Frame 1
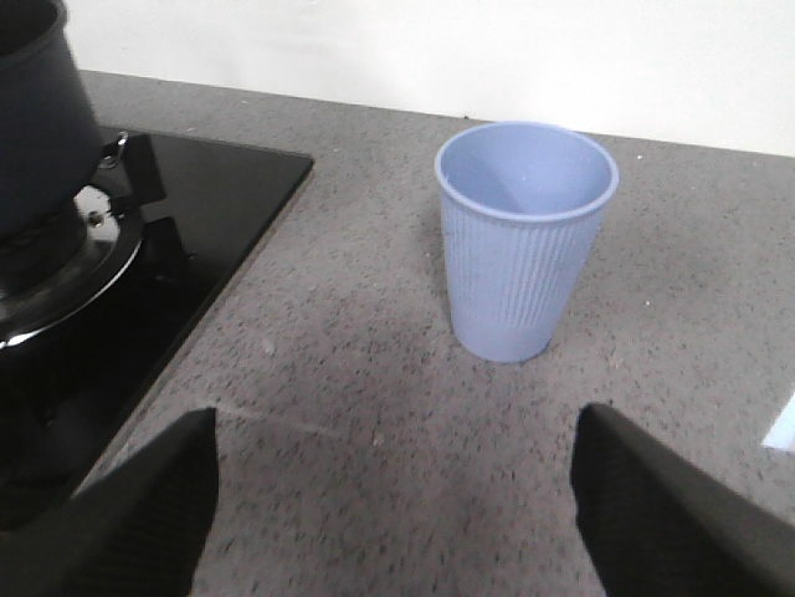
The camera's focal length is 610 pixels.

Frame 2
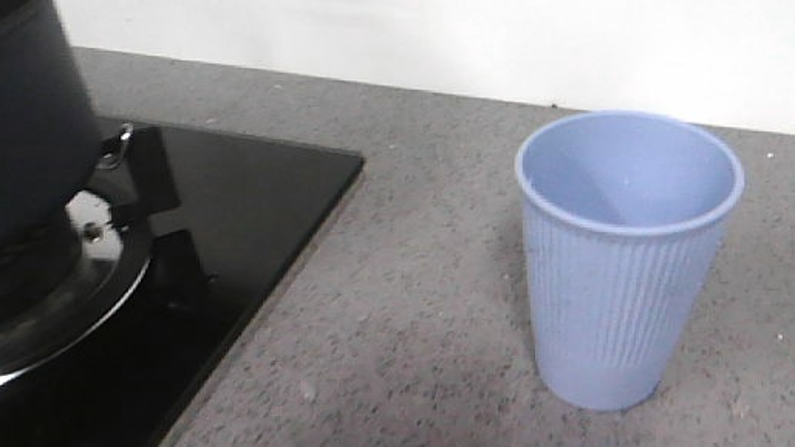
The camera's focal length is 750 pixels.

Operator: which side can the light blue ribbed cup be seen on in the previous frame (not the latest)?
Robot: right
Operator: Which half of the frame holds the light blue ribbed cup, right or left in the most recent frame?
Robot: right
